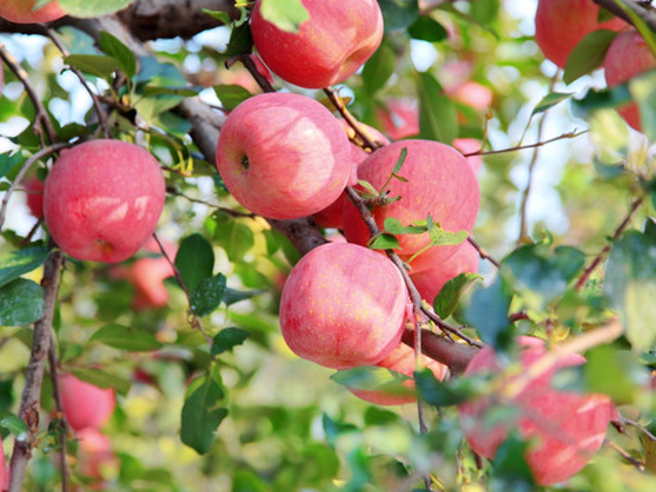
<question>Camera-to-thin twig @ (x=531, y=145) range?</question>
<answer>Approx. 30.6 in.</answer>
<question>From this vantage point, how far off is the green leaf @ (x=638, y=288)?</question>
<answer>Approx. 21.9 in.</answer>
